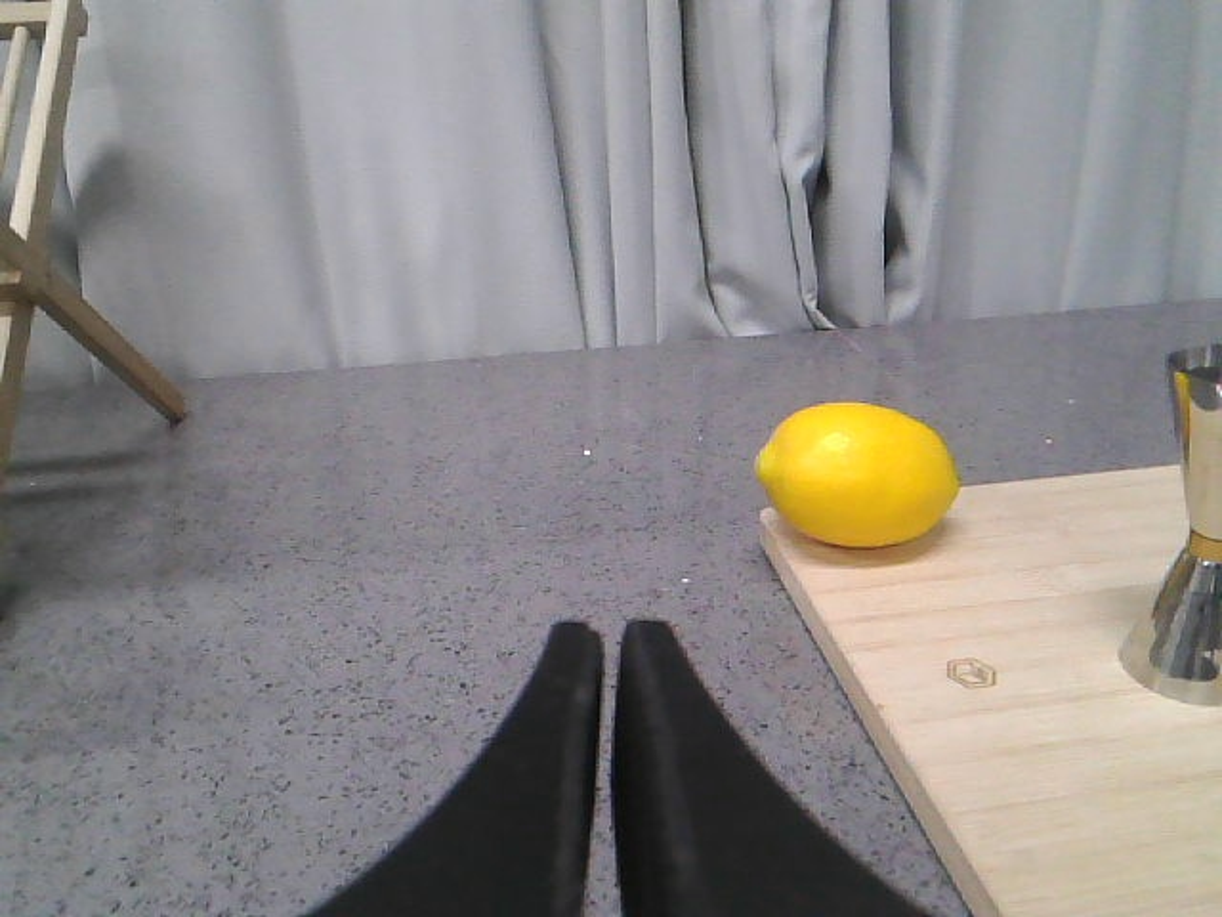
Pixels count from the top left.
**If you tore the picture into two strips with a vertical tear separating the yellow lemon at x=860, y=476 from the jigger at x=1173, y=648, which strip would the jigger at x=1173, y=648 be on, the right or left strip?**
right

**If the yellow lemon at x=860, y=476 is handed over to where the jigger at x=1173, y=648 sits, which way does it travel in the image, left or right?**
right

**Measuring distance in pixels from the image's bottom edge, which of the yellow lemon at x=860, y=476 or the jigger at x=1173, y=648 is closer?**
the jigger

